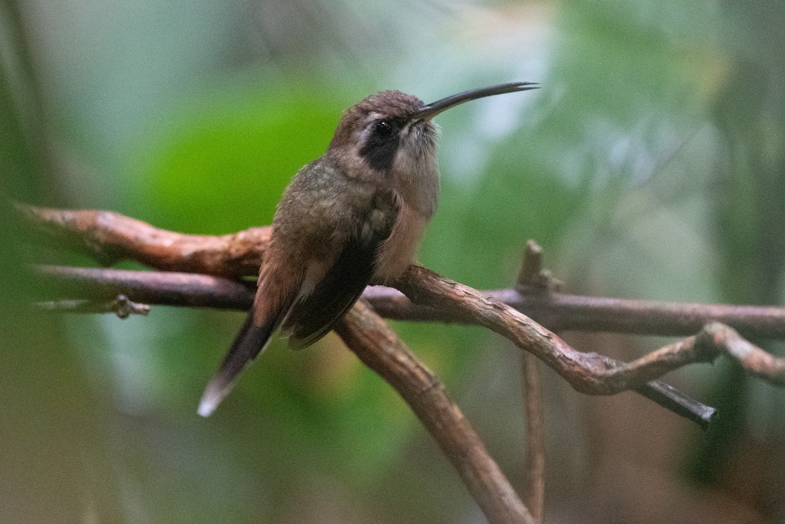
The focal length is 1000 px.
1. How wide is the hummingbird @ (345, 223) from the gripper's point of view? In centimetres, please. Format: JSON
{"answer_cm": 2.8}
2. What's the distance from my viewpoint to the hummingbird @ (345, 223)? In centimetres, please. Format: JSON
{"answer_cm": 18.8}
